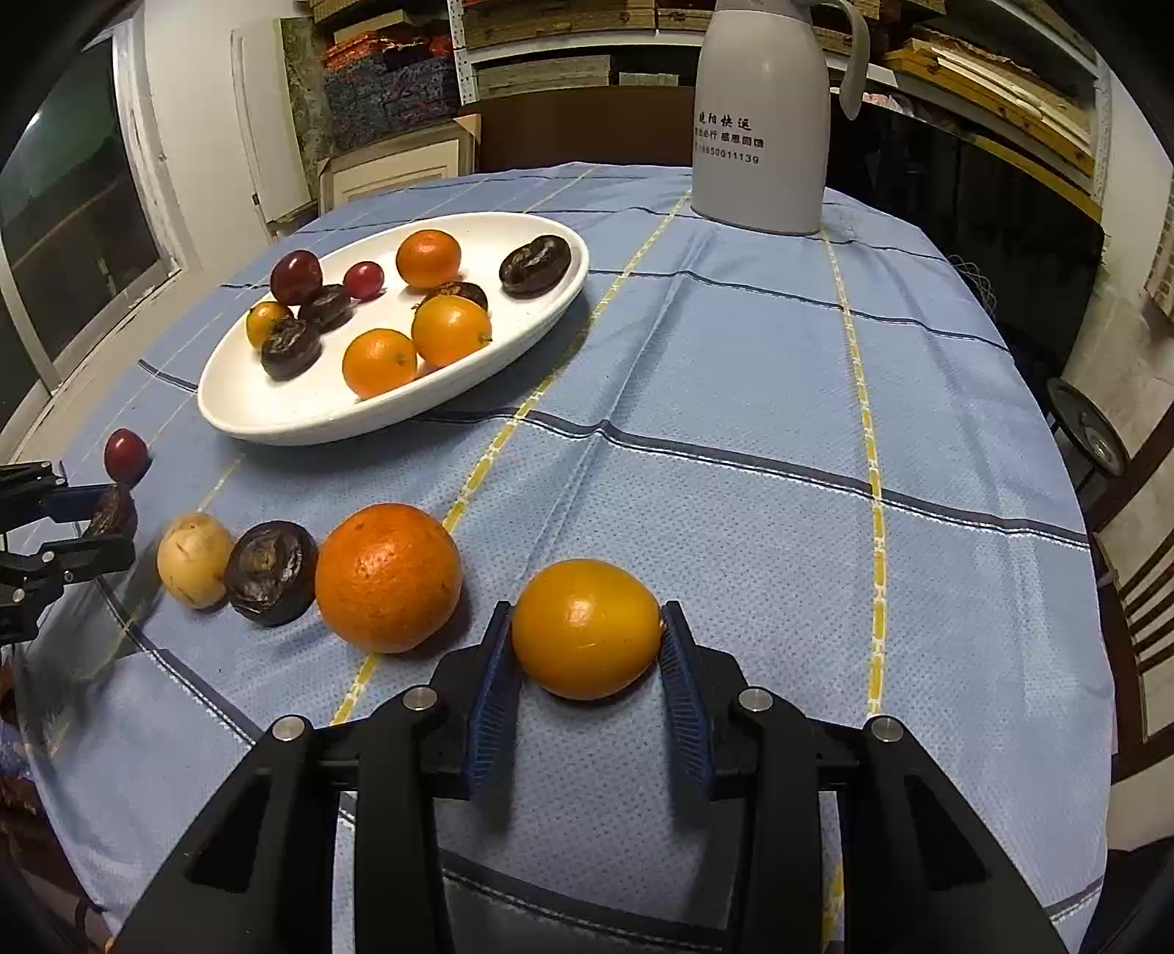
Prompt: Any idea how wide the yellow fruit seen at <585, 617> is? Use a full sentence.
Response: The breadth of the yellow fruit seen at <585, 617> is about 3.6 centimetres.

Prompt: How far is the dark fruit seen at <275, 558> to the yellow fruit seen at <585, 617>? Use a full sentence.
Response: Measured in 3D, the distance from the dark fruit seen at <275, 558> to the yellow fruit seen at <585, 617> is 11.5 centimetres.

Prompt: Let me know the depth of the tangerine seen at <389, 564>. Use a full sentence.
Response: The tangerine seen at <389, 564> lies at roughly 10.8 centimetres from the camera.

Prompt: What's the depth to the yellow fruit seen at <585, 617>? Use a full sentence.
Response: The yellow fruit seen at <585, 617> sits 10.1 centimetres from the camera.

